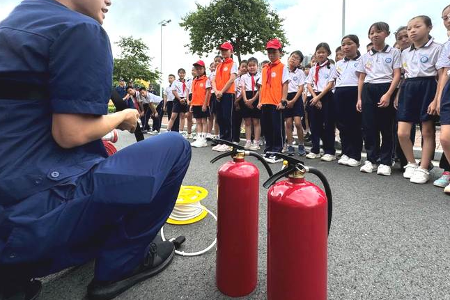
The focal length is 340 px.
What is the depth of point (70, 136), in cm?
84.5
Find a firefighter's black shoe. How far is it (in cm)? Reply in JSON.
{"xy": [137, 275], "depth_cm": 105.1}
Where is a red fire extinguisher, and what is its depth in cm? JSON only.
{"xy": [237, 222], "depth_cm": 97.7}
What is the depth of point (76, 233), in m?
0.848
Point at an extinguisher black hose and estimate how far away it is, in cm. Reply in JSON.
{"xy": [325, 191], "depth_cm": 88.9}
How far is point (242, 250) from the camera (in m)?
0.975
